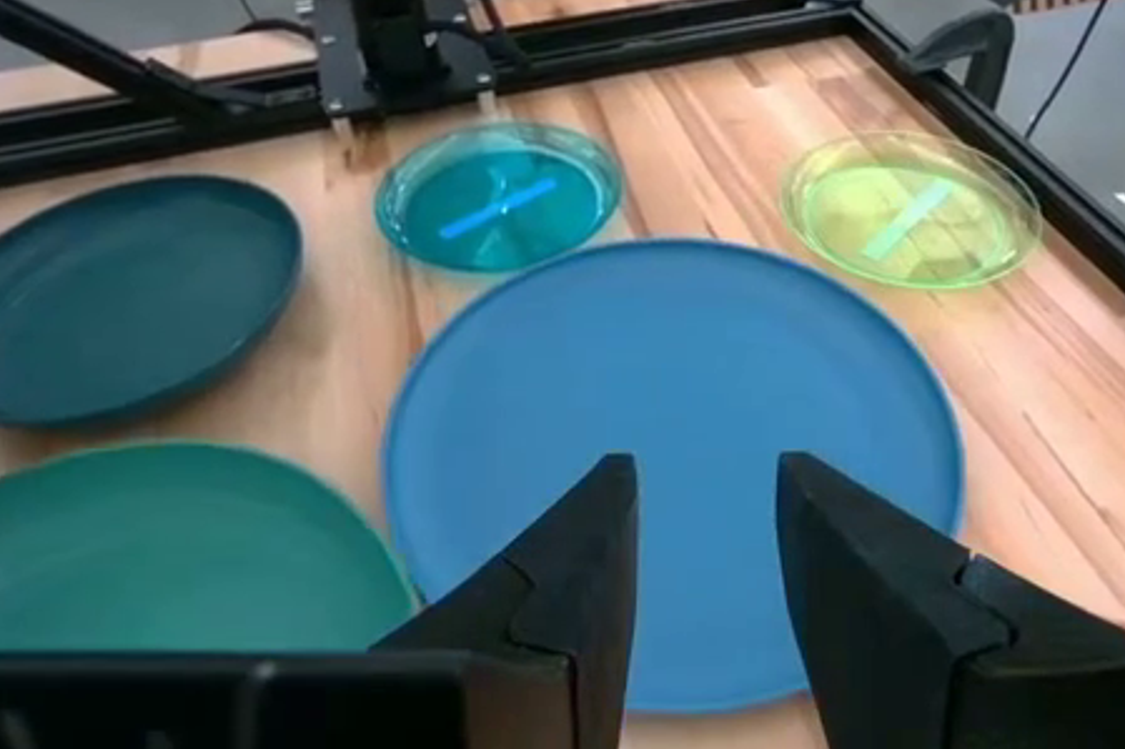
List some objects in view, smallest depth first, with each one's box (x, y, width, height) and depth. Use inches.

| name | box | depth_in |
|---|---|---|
| blue plate | [383, 240, 579, 471] | 16.5 |
| yellow-green transparent dish | [782, 133, 260, 158] | 20.1 |
| teal transparent dish | [376, 123, 248, 150] | 20.6 |

